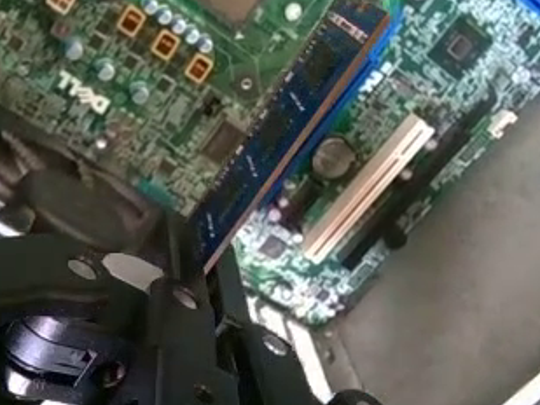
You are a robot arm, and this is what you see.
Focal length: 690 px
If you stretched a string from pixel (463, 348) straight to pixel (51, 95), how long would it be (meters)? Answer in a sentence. The distance of pixel (463, 348) from pixel (51, 95) is about 0.218 meters.
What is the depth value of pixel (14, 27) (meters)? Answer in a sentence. The camera is separated from pixel (14, 27) by 0.306 meters.
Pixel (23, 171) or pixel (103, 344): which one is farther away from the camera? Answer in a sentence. Comparing pixel (23, 171) with pixel (103, 344), the object at greater depth is pixel (23, 171).
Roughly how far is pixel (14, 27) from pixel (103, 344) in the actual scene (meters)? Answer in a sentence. The distance separating pixel (14, 27) and pixel (103, 344) is roughly 0.241 meters.
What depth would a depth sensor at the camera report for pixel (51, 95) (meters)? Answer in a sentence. The camera depth at pixel (51, 95) is 0.322 meters.
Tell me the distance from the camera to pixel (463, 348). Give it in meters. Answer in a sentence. The photo places pixel (463, 348) at a depth of 0.307 meters.
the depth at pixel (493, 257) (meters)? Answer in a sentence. The camera sees pixel (493, 257) at a depth of 0.325 meters.
